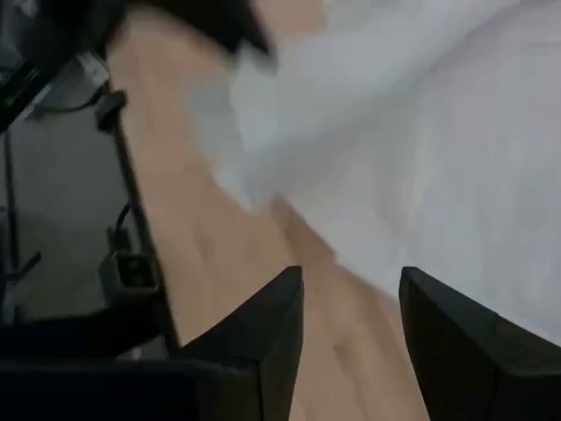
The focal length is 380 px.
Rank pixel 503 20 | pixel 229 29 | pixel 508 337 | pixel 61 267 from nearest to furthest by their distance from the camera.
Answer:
pixel 508 337
pixel 229 29
pixel 503 20
pixel 61 267

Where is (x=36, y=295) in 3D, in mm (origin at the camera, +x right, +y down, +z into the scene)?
(-1209, 424, 2005)

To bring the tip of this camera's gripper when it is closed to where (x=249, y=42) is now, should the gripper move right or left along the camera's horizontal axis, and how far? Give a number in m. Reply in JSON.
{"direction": "left", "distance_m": 0.037}

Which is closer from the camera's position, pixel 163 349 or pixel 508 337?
pixel 508 337

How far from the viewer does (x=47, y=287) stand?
1971 mm

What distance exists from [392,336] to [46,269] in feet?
7.064

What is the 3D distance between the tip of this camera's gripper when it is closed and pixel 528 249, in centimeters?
17.9

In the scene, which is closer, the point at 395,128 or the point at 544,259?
the point at 544,259

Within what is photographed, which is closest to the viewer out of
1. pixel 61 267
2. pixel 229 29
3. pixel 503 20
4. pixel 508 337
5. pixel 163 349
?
pixel 508 337

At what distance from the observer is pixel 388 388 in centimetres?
26.2

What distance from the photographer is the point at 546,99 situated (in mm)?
239

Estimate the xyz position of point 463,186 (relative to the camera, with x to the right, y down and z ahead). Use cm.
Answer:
(12.9, -1.7, 25.7)

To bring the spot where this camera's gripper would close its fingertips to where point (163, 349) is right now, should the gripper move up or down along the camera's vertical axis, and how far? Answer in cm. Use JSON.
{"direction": "down", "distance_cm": 11.8}

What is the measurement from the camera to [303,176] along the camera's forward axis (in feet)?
1.105

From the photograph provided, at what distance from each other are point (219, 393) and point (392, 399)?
0.261m

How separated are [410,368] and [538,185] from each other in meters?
0.151

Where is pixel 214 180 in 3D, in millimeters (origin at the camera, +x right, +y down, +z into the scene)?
(-67, -31, 401)

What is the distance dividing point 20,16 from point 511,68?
30.2 cm

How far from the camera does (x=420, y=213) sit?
0.269 m

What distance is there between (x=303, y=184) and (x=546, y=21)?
0.218m

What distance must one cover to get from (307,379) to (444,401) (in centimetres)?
24.4

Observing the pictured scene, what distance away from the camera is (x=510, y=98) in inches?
9.95

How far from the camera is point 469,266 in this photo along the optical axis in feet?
0.795

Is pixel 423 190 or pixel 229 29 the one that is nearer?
pixel 229 29

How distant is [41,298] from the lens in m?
1.973

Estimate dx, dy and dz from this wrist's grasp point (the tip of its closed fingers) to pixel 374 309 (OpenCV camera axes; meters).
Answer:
(0.050, 0.055, 0.173)

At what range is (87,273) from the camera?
1827 mm
